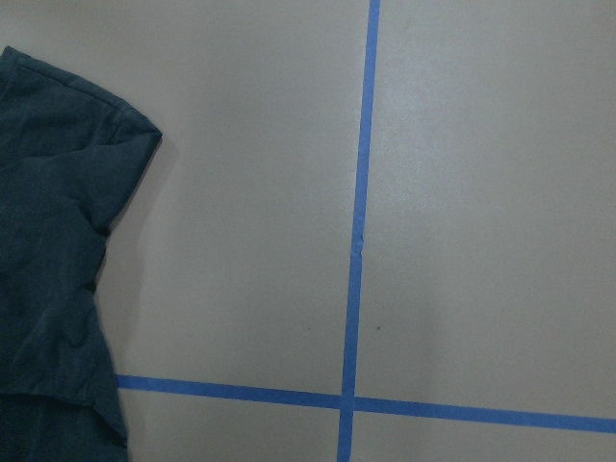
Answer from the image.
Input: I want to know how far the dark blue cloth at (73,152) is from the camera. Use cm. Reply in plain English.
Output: Looks like 39.7 centimeters.
